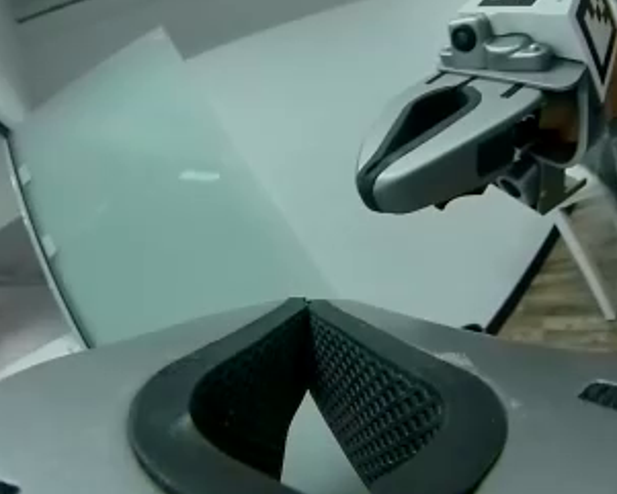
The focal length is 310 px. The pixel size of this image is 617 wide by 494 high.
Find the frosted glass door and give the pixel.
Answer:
(173, 201)

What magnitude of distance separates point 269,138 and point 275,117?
0.143 meters

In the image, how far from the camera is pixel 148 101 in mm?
1063

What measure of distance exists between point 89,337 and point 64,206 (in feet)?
1.760

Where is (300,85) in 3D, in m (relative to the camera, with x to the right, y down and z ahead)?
(-0.048, -1.008, 1.758)

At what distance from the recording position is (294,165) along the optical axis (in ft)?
5.599

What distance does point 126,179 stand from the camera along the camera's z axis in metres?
1.087

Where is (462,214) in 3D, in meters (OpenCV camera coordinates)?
(1.040, -0.182, 2.000)

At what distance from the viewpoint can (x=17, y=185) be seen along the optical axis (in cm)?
105.2

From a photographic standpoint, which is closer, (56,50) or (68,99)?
(68,99)

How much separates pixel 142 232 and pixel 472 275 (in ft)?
6.467

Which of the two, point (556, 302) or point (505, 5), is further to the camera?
point (556, 302)

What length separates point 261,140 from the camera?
167.2 cm

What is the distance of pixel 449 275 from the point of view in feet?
6.471

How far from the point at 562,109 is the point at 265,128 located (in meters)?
1.710

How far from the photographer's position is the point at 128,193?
1093 mm

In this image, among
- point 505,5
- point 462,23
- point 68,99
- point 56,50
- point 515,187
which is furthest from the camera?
point 56,50

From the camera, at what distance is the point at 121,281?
112.2 centimetres
